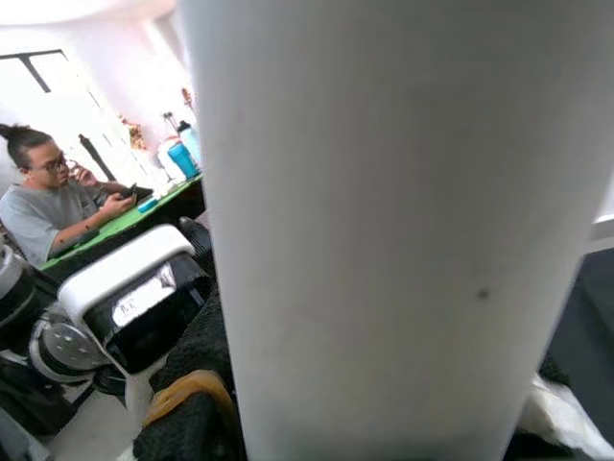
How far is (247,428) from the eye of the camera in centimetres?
6.7

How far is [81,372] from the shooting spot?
288mm

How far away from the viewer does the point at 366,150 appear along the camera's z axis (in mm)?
45

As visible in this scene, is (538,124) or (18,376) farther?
(18,376)

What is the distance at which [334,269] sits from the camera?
0.05 m

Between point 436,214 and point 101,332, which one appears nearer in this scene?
point 436,214

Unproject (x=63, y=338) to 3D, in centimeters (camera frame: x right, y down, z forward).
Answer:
(-17.2, 7.8, 27.2)

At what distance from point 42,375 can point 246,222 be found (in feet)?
1.05

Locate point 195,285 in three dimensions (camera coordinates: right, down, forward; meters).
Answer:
(-0.038, 0.020, 0.132)

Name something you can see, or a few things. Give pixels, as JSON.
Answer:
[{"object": "green desk", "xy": [145, 215]}, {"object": "seated person", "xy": [57, 206]}]

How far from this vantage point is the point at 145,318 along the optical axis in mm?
127

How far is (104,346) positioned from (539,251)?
0.414ft

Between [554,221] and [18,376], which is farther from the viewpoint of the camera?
[18,376]

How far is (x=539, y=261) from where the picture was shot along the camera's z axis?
51mm

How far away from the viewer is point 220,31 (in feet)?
0.15

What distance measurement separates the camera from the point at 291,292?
54mm

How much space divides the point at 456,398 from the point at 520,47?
0.05 metres
